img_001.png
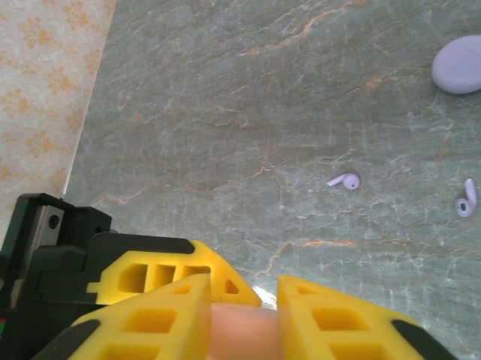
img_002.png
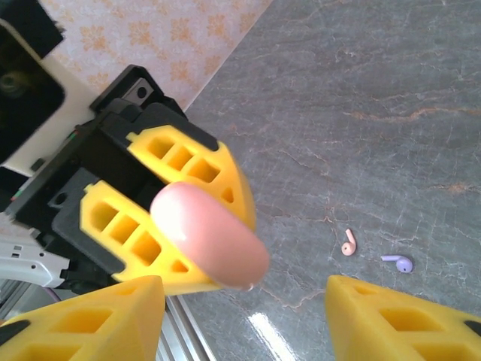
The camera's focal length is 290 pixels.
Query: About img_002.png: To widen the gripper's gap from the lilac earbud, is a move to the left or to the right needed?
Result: left
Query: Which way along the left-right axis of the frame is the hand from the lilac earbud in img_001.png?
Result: left
